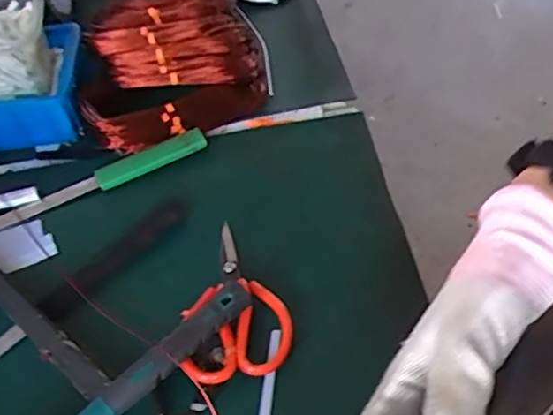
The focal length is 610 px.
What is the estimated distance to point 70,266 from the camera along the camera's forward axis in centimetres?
55.6

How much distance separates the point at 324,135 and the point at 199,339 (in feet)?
0.91

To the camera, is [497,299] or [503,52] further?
[503,52]

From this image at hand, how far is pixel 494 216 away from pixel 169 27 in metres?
0.51

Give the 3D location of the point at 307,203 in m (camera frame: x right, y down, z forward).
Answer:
(0.032, -0.003, 0.605)

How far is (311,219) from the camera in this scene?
1.954 ft

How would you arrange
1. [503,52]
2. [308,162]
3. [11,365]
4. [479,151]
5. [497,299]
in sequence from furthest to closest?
1. [503,52]
2. [479,151]
3. [308,162]
4. [11,365]
5. [497,299]

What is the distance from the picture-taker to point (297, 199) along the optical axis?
0.61 metres

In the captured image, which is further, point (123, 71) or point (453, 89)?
point (453, 89)

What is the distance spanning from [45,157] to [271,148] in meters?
0.23

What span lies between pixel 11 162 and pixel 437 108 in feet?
4.79

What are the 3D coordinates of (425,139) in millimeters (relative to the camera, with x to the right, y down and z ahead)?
(438, -198, 1791)

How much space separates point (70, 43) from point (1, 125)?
11.7cm

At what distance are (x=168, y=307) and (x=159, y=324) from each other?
18 millimetres

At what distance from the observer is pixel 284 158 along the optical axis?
63.9 centimetres

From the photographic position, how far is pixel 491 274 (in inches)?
10.35

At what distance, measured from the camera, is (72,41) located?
694mm

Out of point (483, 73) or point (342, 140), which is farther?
point (483, 73)

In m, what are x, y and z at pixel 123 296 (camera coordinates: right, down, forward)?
(-0.138, 0.081, 0.560)

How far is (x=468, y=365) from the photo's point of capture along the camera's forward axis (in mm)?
243

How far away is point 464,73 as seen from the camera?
1.97m

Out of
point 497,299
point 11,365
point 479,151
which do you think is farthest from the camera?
point 479,151

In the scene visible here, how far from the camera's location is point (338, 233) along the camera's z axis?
1.915ft
